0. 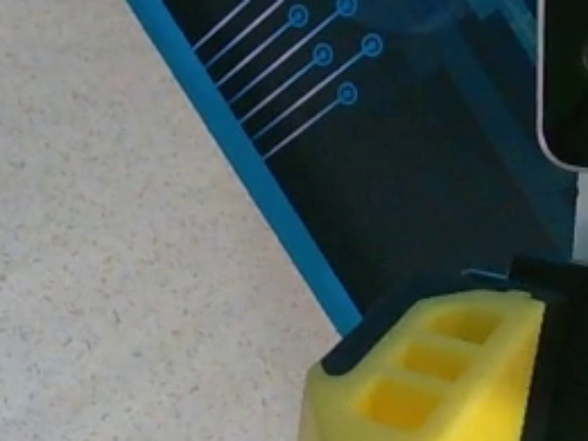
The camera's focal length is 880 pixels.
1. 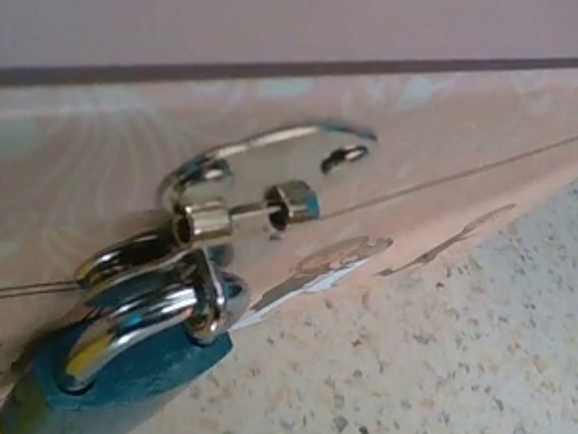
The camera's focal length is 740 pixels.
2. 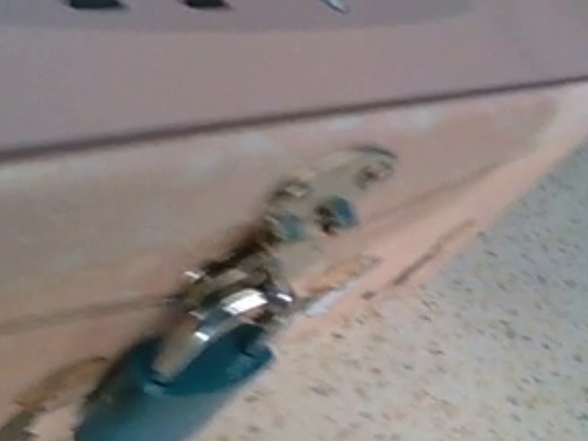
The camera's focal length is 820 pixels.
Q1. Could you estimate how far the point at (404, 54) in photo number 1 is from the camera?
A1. 0.072 m

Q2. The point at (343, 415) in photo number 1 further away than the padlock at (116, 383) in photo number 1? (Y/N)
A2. Y

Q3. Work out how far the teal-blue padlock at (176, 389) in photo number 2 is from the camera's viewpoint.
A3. 0.118 m

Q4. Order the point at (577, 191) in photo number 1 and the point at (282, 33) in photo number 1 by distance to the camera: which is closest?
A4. the point at (282, 33) in photo number 1

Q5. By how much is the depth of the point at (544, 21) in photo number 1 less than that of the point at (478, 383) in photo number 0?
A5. 0.035 m

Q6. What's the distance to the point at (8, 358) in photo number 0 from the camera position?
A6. 0.455 m

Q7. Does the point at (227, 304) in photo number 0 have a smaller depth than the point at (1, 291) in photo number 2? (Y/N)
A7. N

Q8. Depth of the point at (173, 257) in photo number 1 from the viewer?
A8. 0.081 m

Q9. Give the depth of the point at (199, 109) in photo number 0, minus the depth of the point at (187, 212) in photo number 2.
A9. 0.651 m

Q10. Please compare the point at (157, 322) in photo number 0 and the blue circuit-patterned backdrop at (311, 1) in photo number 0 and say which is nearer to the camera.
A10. the point at (157, 322) in photo number 0

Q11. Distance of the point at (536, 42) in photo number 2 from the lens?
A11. 0.133 m

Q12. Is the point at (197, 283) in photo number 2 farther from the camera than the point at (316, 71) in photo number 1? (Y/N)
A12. Y

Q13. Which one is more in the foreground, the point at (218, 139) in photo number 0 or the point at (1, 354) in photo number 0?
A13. the point at (1, 354) in photo number 0

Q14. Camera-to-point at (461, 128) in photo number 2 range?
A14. 0.115 m

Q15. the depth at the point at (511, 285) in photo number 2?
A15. 0.250 m

